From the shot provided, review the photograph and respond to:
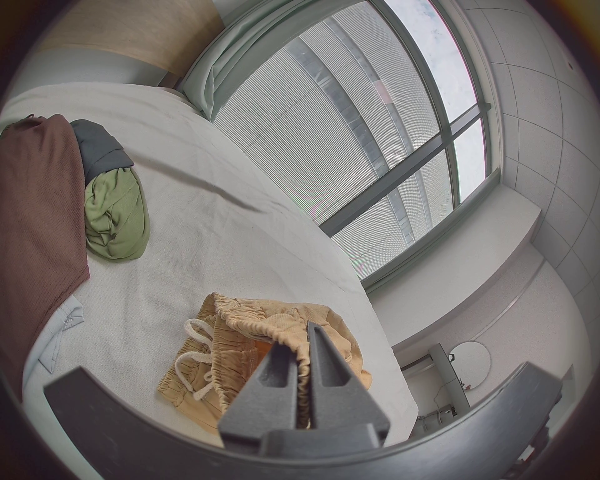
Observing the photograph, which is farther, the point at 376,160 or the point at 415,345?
the point at 415,345

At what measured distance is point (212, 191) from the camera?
394mm

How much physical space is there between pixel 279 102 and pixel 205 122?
484 millimetres

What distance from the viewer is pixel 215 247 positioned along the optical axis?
0.298 metres

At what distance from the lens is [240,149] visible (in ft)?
3.180

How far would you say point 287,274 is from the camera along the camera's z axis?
1.498 ft

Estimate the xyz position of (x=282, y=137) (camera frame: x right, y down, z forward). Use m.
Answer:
(-0.122, -0.712, 1.003)

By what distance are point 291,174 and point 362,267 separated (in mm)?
1355

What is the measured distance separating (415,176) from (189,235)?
1787 mm

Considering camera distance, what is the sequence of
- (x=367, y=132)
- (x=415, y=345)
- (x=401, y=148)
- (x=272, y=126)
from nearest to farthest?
(x=272, y=126)
(x=367, y=132)
(x=401, y=148)
(x=415, y=345)

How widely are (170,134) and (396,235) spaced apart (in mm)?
2024

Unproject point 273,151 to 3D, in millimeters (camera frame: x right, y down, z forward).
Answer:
(-187, -627, 1052)

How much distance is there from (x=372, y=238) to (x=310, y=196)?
0.826 meters

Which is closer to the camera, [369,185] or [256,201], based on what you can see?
[256,201]

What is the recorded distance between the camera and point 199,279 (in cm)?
22.8

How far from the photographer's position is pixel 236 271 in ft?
1.009

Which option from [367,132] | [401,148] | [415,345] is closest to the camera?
[367,132]

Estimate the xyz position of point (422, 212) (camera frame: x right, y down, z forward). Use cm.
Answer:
(139.7, -31.3, 156.8)

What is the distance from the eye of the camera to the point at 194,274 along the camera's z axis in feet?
0.741

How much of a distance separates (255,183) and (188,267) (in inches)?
23.83

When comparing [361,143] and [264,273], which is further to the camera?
[361,143]

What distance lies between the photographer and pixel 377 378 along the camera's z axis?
445mm

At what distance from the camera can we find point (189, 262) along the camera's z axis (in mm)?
230
